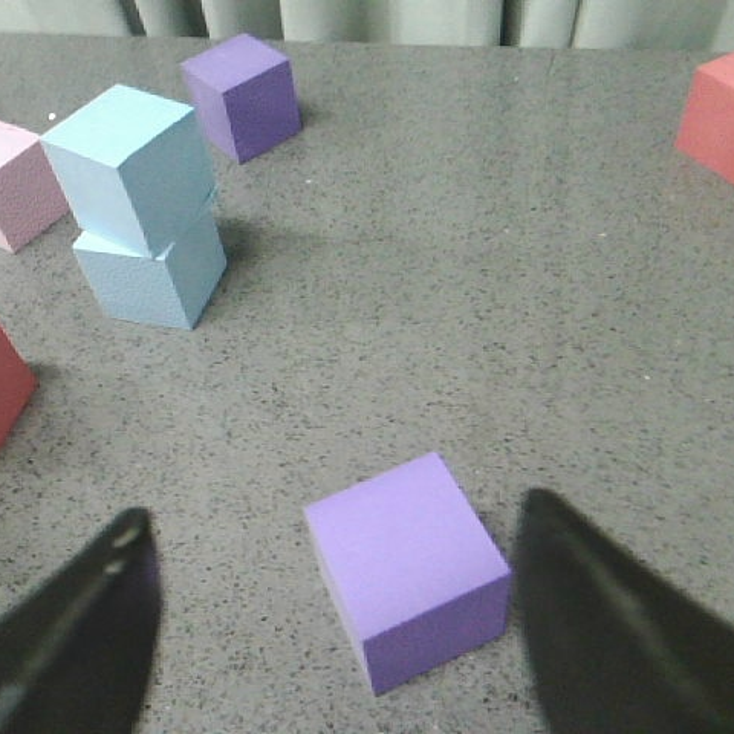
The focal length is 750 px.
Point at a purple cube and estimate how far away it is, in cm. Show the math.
Pixel: (418, 577)
Edge pixels: (373, 479), (453, 656)
Apparent size = √((453 − 373)² + (656 − 479)²) = 194 px
True size ≈ 7.8 cm
Distance from the camera = focal length × true size ÷ apparent size = 750 × 7.8 ÷ 194 = 30.2 cm
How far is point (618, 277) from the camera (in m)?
0.451
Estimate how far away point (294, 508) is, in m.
0.373
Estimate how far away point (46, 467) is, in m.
0.406
